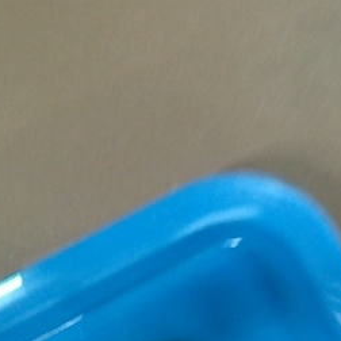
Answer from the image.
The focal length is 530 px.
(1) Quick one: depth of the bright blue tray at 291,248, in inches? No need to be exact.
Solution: Looks like 6 in.
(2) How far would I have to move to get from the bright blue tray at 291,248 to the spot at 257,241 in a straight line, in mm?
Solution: Estimated: 21 mm.
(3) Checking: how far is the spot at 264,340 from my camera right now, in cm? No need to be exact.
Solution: That's 19 cm.
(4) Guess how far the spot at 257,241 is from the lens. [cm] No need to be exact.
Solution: The spot at 257,241 sits about 18 cm away.
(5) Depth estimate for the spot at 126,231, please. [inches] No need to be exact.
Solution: 6 in or so.
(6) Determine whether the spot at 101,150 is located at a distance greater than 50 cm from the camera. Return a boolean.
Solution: false
